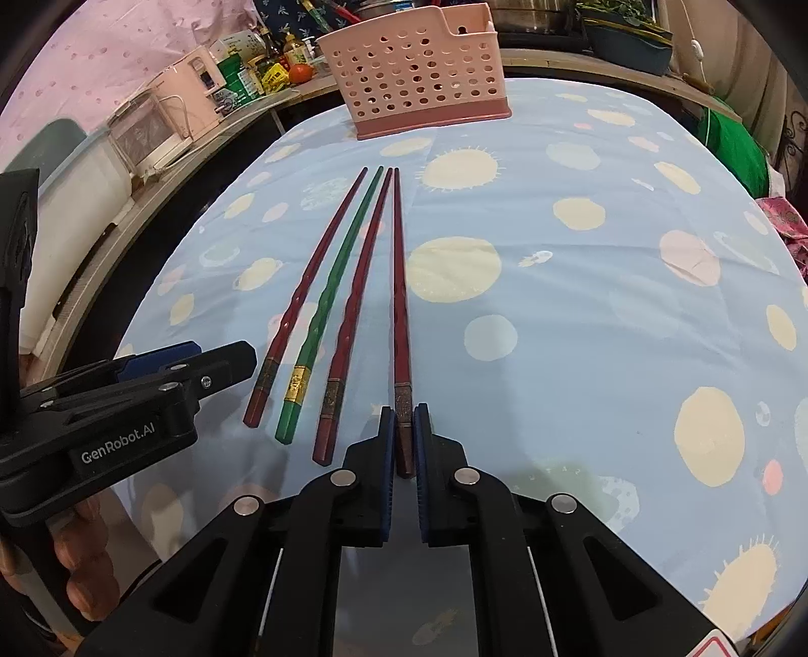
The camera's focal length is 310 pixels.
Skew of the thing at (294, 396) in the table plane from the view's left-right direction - 71°
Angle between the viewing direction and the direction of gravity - 37°
